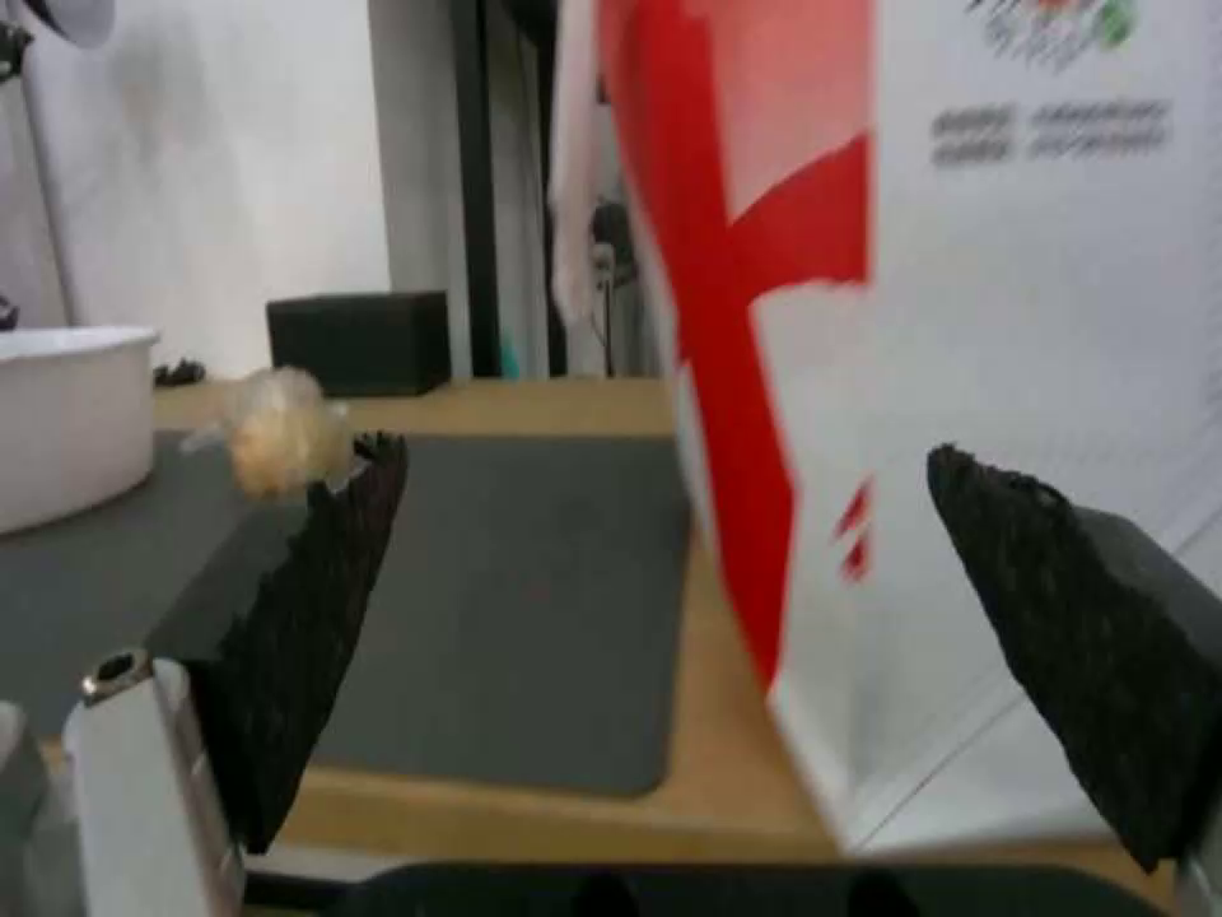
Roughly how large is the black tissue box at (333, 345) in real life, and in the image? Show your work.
Physical size ≈ 22.9 cm
Endpoints: (271, 347), (449, 342)
Apparent size = sqrt((449 - 271)^2 + (347 - 342)^2) = 178 px
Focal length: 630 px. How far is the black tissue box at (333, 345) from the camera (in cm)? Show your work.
Depth = focal length * physical size / apparent size = 630 * 22.9 / 178 = 81.1 cm
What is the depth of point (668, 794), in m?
0.244
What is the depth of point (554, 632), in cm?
33.5
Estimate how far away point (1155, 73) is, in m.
0.165
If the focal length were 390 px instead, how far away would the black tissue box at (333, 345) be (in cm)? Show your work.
Depth = focal length * physical size / apparent size = 390 * 22.9 / 178 = 50.2 cm
